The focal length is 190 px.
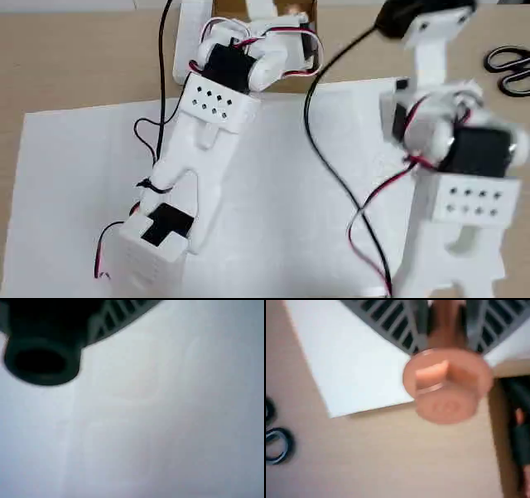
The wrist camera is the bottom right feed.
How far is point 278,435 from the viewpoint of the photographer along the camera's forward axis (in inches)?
9.03

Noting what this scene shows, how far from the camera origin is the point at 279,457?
22.2 centimetres

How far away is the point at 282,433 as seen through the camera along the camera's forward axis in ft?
0.75

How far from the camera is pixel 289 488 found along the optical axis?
0.22 m

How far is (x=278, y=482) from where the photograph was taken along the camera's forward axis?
22.1cm

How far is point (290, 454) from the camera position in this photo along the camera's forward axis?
0.754 feet

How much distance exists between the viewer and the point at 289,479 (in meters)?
0.23
